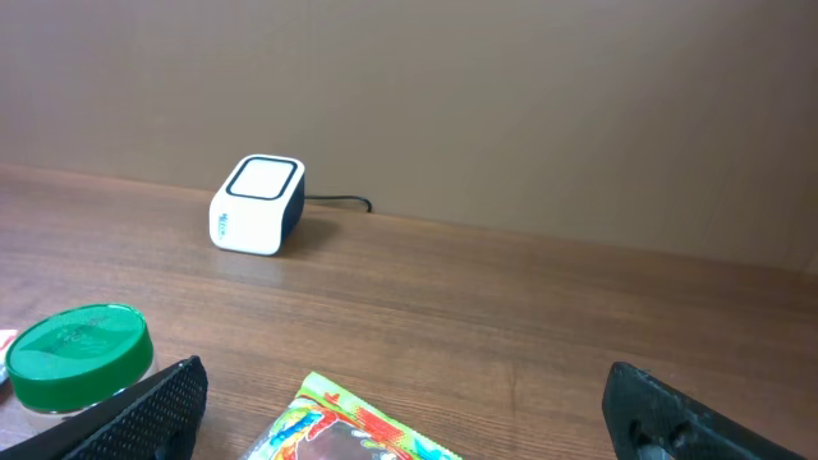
<question>Shift the hand to face the colourful candy bag located at (330, 427): how much over and up or down?</question>
<answer>4.6 cm left; 14.2 cm down.</answer>
<question>With respect to the gripper, is the jar located at (81, 357) located on the left or on the right?</question>
<answer>Left.</answer>
<question>What's the remaining forward stroke to the colourful candy bag located at (330, 427)?</question>
<answer>Approximately 10.5 cm.</answer>
<question>What forward advance puts the fingertips level with the jar located at (81, 357)?</question>
<answer>Approximately 10.0 cm.</answer>
